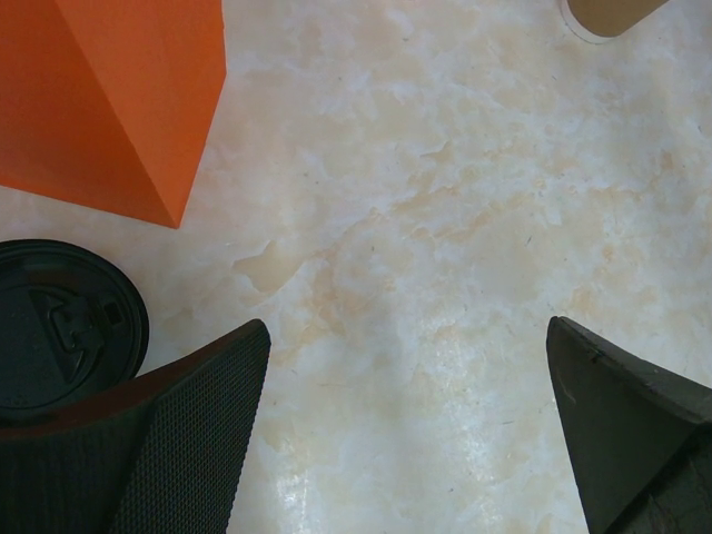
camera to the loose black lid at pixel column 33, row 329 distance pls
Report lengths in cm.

~24.7 centimeters

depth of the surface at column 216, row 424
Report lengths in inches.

~4.4 inches

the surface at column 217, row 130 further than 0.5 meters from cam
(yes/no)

No

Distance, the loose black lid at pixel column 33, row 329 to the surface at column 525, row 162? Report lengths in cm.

~32.9 centimeters

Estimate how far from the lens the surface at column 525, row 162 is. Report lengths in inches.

~14.3 inches

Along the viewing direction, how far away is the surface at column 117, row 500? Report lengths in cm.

~7.6 centimeters

